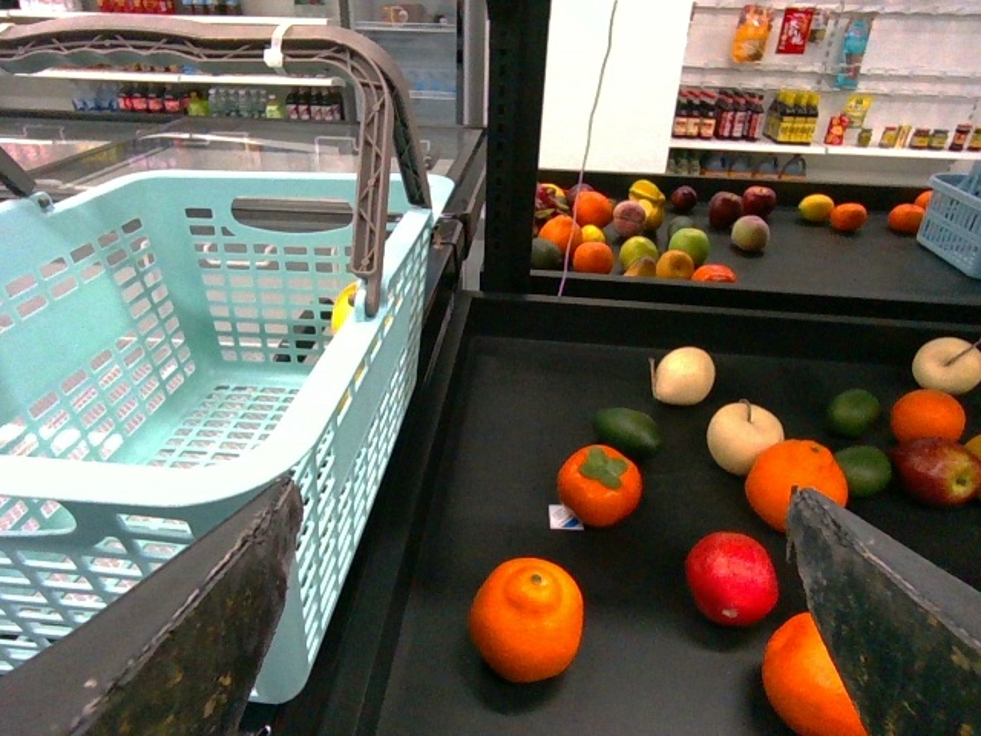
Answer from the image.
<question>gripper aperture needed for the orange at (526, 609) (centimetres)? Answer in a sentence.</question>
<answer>The real width of the orange at (526, 609) is roughly 8.8 centimetres.</answer>
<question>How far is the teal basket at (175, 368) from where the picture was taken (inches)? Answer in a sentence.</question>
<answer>The z-distance from the camera to the teal basket at (175, 368) is 21.2 inches.</answer>
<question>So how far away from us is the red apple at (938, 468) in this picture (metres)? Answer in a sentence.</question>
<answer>Seen from the camera, the red apple at (938, 468) lies at a depth of 0.664 metres.</answer>
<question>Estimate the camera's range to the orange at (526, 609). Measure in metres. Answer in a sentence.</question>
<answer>The estimated depth of the orange at (526, 609) from the camera is 0.457 metres.</answer>
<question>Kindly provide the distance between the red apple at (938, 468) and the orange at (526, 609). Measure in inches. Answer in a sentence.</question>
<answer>Measured point to point, the red apple at (938, 468) and the orange at (526, 609) are 20.2 inches apart.</answer>
